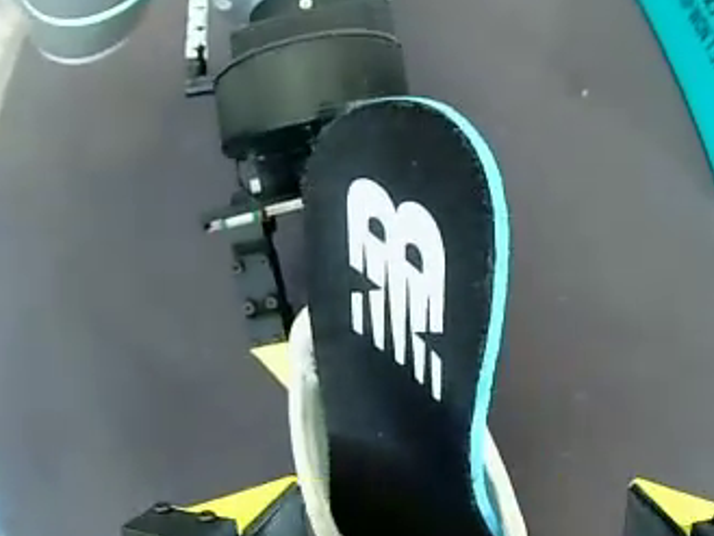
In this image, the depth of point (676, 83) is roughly 27.3cm.
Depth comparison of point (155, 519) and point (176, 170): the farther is point (176, 170).
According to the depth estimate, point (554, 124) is 27.6cm from the camera.
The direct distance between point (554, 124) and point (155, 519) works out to 30.2cm.
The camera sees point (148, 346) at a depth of 28.1cm.
